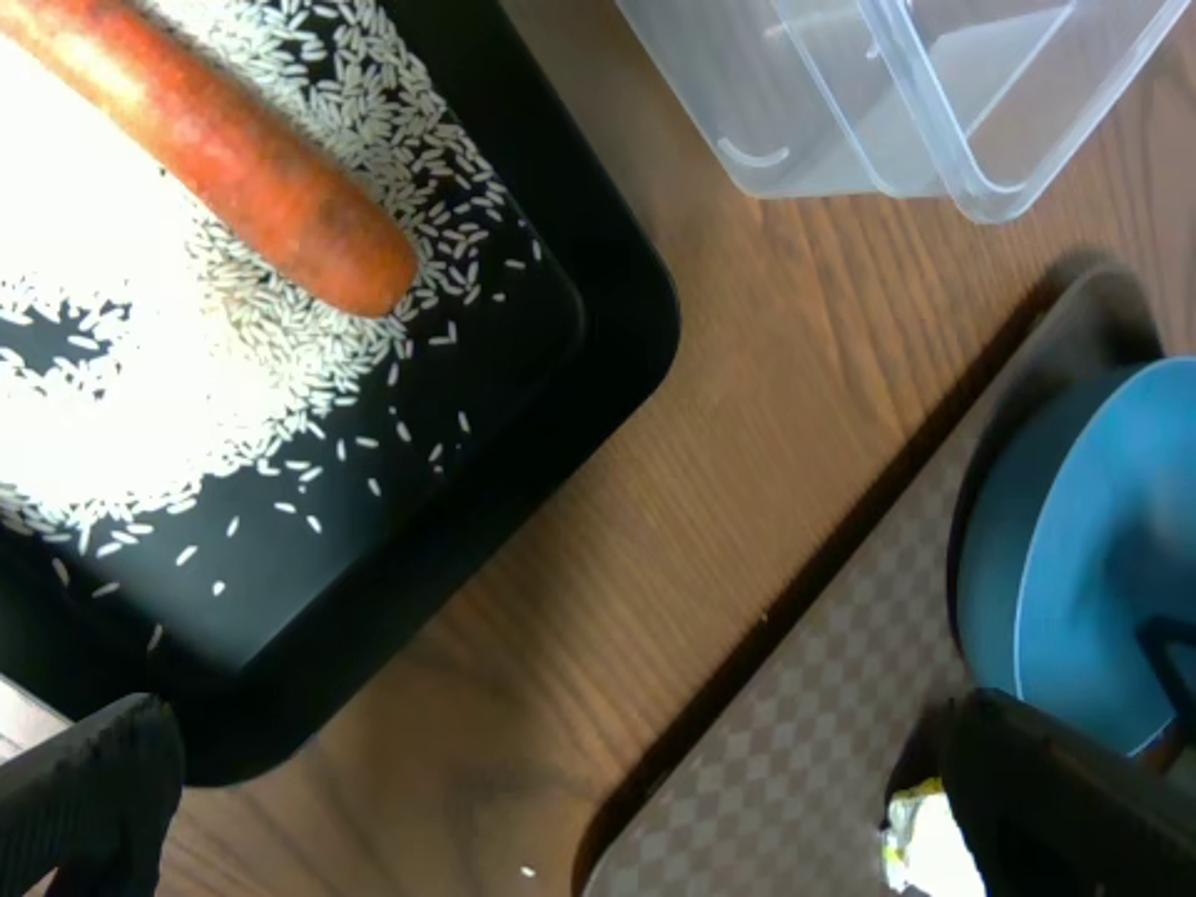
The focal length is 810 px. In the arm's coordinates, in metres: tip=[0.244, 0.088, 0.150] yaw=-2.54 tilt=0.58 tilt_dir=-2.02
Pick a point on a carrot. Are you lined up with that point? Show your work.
Carrot: at (267, 183)
Going straight down, the gripper lands at: (289, 479)
Offset right in the picture ≈ -0.007 m
Offset up in the picture ≈ 0.076 m
Picture right, in the arm's axes = (cos(yaw), sin(yaw)) = (cos(-2.54), sin(-2.54)) = (-0.824, -0.566)
Picture up, in the arm's axes = (-sin(yaw), cos(yaw)) = (0.566, -0.824)
Move = offset right · picture right + offset up · picture up = -0.007 · (-0.824, -0.566) + 0.076 · (0.566, -0.824) = (0.049, -0.059) m
New position = tip + move = (0.244, 0.088) + (0.049, -0.059) = (0.293, 0.029) m
Length of the move = √(0.049² + (-0.059)²) = 0.077 m
Lined up (within 0.02 m)? 0.077 ≥ 0.02, so no
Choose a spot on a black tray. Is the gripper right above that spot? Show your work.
Black tray: at (262, 661)
Going straight down, the gripper lands at: (289, 479)
Offset right in the picture ≈ -0.010 m
Offset up in the picture ≈ -0.052 m
Picture right, in the arm's axes = (cos(yaw), sin(yaw)) = (cos(-2.54), sin(-2.54)) = (-0.824, -0.566)
Picture up, in the arm's axes = (-sin(yaw), cos(yaw)) = (0.566, -0.824)
Move = offset right · picture right + offset up · picture up = -0.010 · (-0.824, -0.566) + (-0.052) · (0.566, -0.824) = (-0.021, 0.049) m
New position = tip + move = (0.244, 0.088) + (-0.021, 0.049) = (0.223, 0.137) m
Length of the move = √((-0.021)² + 0.049²) = 0.053 m
Lined up (within 0.02 m)? 0.053 ≥ 0.02, so no
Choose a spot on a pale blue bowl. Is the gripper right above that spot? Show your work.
Pale blue bowl: at (1115, 509)
Going straight down, the gripper lands at: (289, 479)
Offset right in the picture ≈ 0.416 m
Offset up in the picture ≈ -0.054 m
Picture right, in the arm's axes = (cos(yaw), sin(yaw)) = (cos(-2.54), sin(-2.54)) = (-0.824, -0.566)
Picture up, in the arm's axes = (-sin(yaw), cos(yaw)) = (0.566, -0.824)
Move = offset right · picture right + offset up · picture up = 0.416 · (-0.824, -0.566) + (-0.054) · (0.566, -0.824) = (-0.373, -0.191) m
New position = tip + move = (0.244, 0.088) + (-0.373, -0.191) = (-0.129, -0.103) m
Length of the move = √((-0.373)² + (-0.191)²) = 0.419 m
Lined up (within 0.02 m)? 0.419 ≥ 0.02, so no
